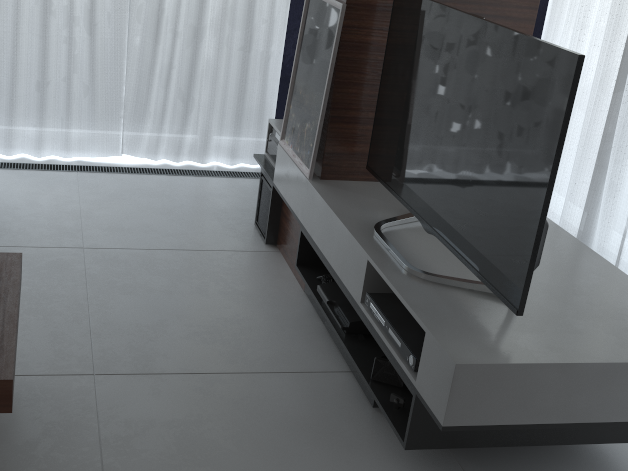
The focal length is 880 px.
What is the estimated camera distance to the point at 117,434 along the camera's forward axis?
8.66ft

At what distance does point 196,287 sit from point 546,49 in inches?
73.3

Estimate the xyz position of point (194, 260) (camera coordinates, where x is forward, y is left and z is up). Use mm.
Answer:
(3898, 531, -111)

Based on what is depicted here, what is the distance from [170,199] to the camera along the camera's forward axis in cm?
457

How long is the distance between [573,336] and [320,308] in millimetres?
1067

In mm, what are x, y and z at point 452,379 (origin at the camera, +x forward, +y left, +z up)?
(2318, -351, -367)

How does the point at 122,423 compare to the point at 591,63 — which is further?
the point at 591,63

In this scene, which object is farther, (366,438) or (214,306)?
(214,306)

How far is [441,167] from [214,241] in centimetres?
155

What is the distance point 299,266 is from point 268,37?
6.01ft

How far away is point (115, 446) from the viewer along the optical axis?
102 inches

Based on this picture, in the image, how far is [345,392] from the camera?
306 cm

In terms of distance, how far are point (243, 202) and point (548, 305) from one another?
226 centimetres

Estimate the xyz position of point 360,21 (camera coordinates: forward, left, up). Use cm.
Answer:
(336, -18, 82)

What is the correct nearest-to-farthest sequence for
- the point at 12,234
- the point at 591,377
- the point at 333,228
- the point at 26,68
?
the point at 591,377, the point at 333,228, the point at 12,234, the point at 26,68

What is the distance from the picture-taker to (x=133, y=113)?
496 centimetres

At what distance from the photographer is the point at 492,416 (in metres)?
2.40

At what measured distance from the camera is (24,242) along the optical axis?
3.82 meters

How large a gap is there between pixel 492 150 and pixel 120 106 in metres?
2.89

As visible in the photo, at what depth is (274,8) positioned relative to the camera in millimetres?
4941

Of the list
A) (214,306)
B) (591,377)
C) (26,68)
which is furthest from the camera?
(26,68)

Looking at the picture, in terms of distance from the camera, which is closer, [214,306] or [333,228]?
[333,228]

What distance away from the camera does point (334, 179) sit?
359 cm
